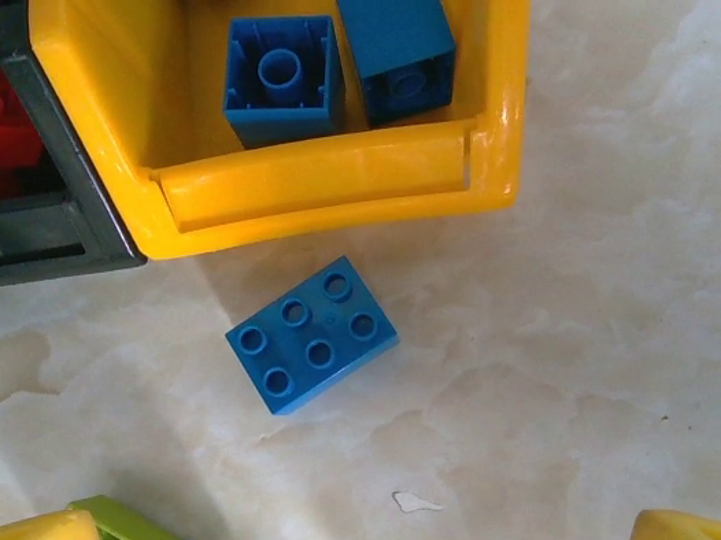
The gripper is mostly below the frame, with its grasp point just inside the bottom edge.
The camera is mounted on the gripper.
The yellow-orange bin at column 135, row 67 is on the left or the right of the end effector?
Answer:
Left
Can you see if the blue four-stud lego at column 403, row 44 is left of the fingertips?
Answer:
No
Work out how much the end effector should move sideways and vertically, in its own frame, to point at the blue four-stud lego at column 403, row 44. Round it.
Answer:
Right 1 cm, up 8 cm
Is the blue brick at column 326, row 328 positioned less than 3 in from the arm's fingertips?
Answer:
No
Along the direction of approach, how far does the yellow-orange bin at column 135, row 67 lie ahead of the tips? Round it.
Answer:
11 cm
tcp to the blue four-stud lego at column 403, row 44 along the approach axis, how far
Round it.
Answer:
12 cm
